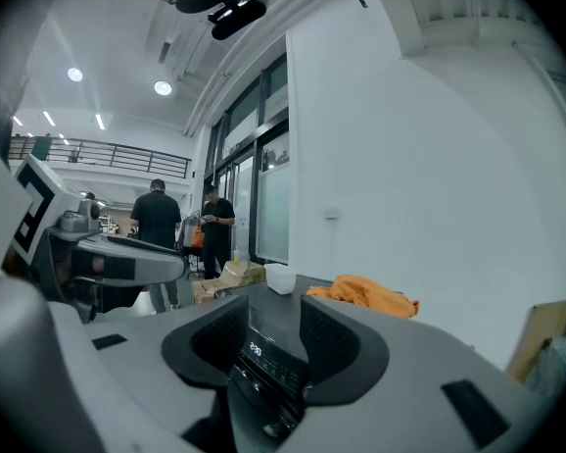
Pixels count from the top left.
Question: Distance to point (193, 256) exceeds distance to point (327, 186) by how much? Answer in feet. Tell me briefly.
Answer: Approximately 7.6 feet.

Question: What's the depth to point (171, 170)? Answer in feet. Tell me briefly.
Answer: It's roughly 12.1 feet from the lens.

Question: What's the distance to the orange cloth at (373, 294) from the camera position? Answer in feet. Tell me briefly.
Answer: The orange cloth at (373, 294) sits about 1.2 feet away.

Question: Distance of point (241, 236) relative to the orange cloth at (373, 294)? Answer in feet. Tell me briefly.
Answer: Looks like 7.5 feet.

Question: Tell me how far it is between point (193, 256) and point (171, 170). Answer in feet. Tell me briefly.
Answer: Estimated: 9.1 feet.

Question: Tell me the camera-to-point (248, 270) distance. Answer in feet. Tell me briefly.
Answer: 5.0 feet.

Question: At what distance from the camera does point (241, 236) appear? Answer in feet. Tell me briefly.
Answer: It's about 8.0 feet away.

